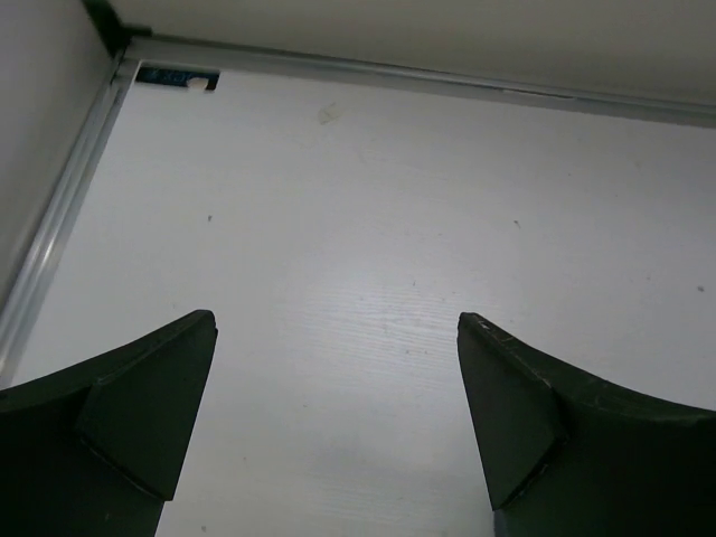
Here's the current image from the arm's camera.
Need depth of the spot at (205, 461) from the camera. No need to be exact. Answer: ~417mm.
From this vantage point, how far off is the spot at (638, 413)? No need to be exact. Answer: ~63mm.
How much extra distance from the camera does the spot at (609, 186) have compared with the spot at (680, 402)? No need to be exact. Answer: ~81mm.
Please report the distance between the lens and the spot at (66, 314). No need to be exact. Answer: ~466mm.
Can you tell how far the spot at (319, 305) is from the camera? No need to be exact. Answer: ~467mm.
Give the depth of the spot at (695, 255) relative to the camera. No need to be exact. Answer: ~484mm.
